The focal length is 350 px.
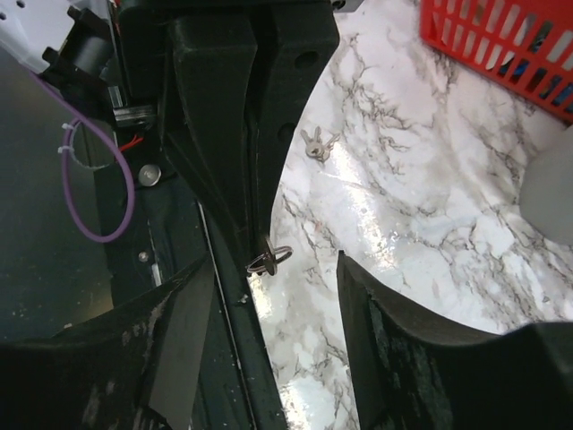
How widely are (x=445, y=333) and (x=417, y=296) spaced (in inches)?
12.11

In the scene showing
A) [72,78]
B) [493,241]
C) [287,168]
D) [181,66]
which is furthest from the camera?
[287,168]

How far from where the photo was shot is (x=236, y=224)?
0.15 metres

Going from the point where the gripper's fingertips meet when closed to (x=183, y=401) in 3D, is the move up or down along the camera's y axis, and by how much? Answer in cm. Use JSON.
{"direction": "down", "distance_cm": 3.5}

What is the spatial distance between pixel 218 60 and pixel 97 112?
0.34m

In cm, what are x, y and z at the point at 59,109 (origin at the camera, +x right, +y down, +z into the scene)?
(-32.6, -15.2, 49.4)

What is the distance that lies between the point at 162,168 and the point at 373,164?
0.26m

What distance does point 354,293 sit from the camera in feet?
0.34

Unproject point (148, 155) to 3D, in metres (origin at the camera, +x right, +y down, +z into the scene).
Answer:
(-0.178, -0.078, 0.444)

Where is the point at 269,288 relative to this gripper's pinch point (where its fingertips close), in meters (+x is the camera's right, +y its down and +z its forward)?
(-0.015, 0.057, 0.231)

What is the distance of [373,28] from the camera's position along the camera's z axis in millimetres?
442

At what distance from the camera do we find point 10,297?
0.43m

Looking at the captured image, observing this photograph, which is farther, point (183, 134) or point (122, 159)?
point (122, 159)

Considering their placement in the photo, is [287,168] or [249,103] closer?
[249,103]

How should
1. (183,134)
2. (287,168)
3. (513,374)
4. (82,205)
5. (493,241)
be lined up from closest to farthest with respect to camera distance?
(513,374), (183,134), (493,241), (287,168), (82,205)

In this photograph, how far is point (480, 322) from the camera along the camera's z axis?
0.34 meters

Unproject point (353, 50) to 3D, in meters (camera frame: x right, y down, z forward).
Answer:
(0.081, -0.209, 0.439)

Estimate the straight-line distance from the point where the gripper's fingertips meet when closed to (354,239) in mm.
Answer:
241

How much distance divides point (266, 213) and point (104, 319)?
0.09 meters

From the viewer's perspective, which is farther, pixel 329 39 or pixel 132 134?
pixel 132 134

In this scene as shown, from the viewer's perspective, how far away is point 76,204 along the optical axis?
0.45 meters

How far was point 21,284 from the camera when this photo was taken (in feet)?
1.42

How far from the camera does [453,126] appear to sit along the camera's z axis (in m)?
0.39

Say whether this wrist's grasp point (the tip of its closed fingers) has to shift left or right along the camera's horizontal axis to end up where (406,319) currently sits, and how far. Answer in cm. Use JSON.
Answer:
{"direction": "right", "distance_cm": 3.3}

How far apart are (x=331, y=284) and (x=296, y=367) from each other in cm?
9.1

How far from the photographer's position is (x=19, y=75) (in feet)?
1.72

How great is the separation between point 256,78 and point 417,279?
30.0cm
